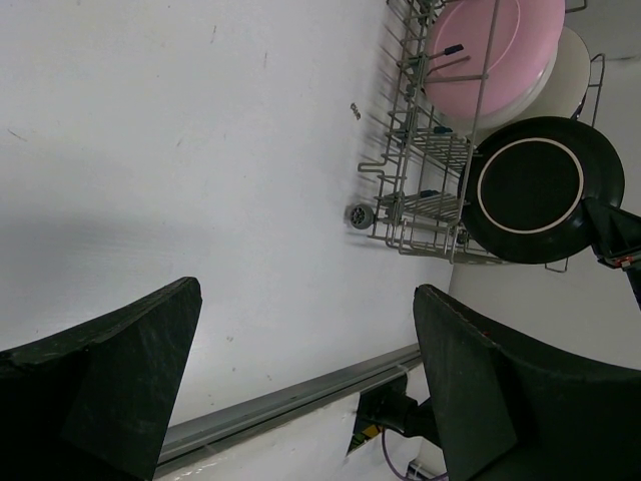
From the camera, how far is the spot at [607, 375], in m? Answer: 0.061 m, roughly.
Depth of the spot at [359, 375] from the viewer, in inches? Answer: Close to 27.4 in.
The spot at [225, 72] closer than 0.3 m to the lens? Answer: No.
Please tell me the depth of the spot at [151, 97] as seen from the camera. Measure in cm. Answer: 31.3 cm or so.
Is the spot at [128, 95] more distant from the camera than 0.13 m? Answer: Yes.
